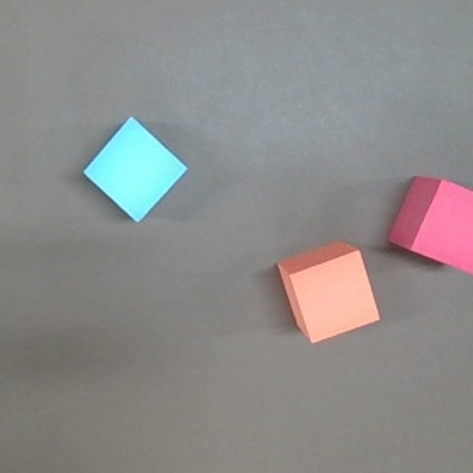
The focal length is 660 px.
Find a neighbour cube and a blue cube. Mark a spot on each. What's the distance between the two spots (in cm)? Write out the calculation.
Neighbour cube: at (326, 278), depth ≈ 53.6 cm
Blue cube: at (133, 168), depth ≈ 52.2 cm
Offset in the image plane ≈ 18.0 cm
Depth offset = 53.6 - 52.2 = 1.4 cm
Total distance = √(offset in the image plane² + depth offset²) = √(18.0² + 1.4²) = 18.1 cm
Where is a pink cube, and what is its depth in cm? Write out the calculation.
Position in the image: (446, 222)
Edges: (433, 258), (462, 188)
Size in pixels = √((462 - 433)² + (258 - 188)²) = 76 px
True size ≈ 6.1 cm
Depth = focal length · true size / size in pixels = 660 · 6.1 / 76 = 53.0 cm
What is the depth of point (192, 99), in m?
0.57
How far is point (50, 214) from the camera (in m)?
0.58
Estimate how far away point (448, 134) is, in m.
0.57
